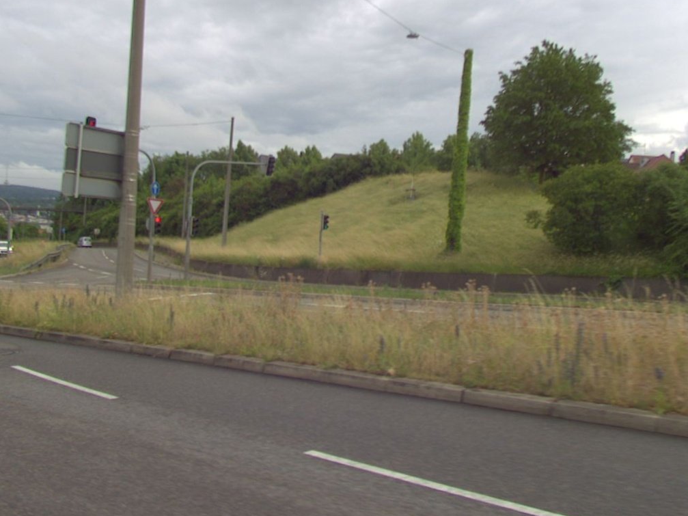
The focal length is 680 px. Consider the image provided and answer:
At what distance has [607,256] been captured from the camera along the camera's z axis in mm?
30775

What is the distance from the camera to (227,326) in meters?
11.5

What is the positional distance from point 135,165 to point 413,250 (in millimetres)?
24513

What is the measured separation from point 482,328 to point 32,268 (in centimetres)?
3845

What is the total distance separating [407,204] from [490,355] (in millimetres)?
41855

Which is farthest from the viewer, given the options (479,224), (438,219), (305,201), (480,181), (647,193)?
(305,201)

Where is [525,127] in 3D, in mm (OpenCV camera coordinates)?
(12362, -8733, 47294)

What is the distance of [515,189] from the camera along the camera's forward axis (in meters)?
46.4

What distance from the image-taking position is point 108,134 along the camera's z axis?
1509cm

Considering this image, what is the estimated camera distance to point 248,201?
7067 cm

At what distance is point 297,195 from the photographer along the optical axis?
231 ft

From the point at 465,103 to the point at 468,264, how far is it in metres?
8.15

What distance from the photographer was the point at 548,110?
4686 centimetres

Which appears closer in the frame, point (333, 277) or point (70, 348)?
point (70, 348)

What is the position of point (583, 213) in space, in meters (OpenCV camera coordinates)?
(10.70, -1.96, 31.23)

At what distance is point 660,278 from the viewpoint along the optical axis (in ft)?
90.5

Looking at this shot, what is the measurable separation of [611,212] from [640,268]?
2751 mm

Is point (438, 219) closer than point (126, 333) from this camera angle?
No

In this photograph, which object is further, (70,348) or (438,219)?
(438,219)

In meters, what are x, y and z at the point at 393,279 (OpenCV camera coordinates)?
(2.41, 1.02, 34.39)

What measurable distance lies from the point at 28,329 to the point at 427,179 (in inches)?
1865

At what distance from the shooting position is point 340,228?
4870cm

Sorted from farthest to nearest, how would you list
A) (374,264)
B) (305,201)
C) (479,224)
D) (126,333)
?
(305,201) → (479,224) → (374,264) → (126,333)
